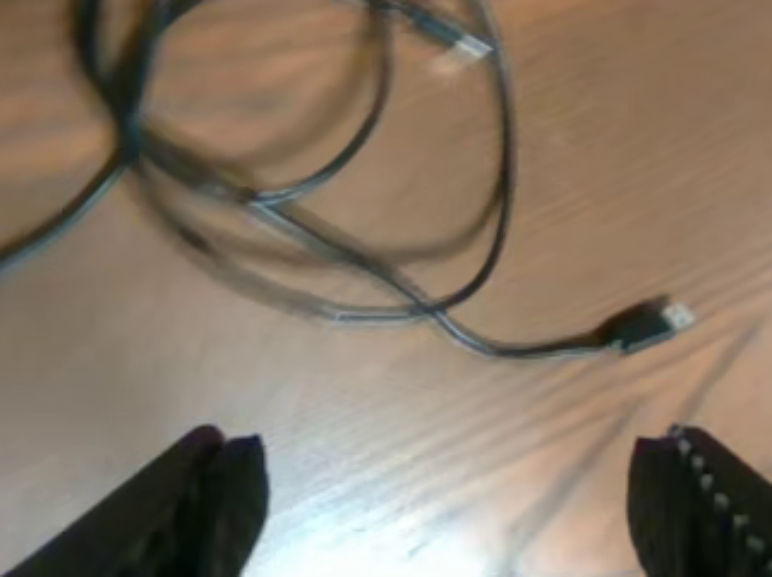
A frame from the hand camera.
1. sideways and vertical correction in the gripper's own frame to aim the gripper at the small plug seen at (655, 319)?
The in-plane displacement from the gripper axis to the small plug seen at (655, 319) amounts to 9.5 centimeters to the right and 14.0 centimeters down.
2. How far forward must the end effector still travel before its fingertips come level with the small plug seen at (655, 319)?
23.2 centimeters or so.
